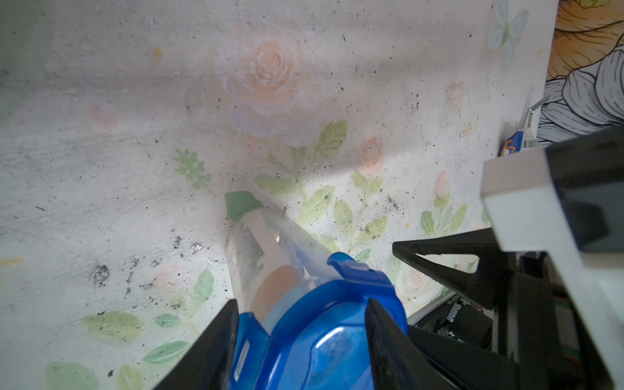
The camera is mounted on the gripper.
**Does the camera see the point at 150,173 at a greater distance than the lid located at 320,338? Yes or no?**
Yes

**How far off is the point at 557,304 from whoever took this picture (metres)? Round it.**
Around 0.11m.

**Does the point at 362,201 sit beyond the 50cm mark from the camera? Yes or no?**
No

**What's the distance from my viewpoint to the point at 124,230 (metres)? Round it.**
Roughly 0.18m from the viewpoint.

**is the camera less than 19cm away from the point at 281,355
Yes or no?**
Yes

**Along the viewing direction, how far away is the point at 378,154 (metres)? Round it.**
0.28m.

